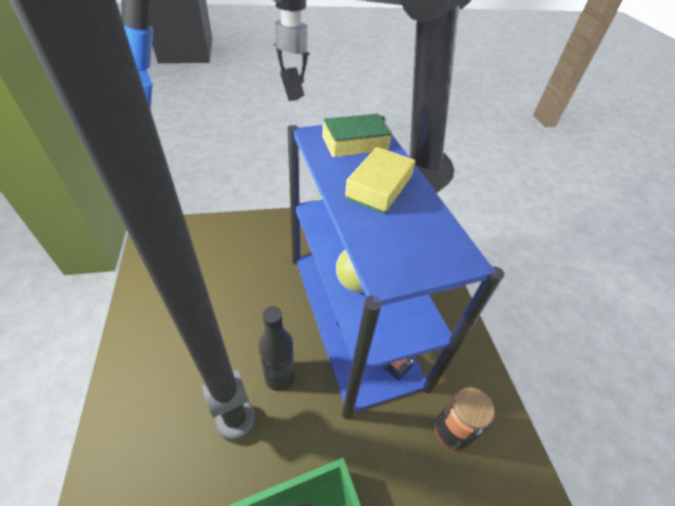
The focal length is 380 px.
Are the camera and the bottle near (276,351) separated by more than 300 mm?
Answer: yes
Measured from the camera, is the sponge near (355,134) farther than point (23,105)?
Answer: no
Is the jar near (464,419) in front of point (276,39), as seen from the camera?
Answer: yes
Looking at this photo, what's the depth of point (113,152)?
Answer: 210 mm
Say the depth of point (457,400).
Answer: 627 mm
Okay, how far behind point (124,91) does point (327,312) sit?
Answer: 671 mm
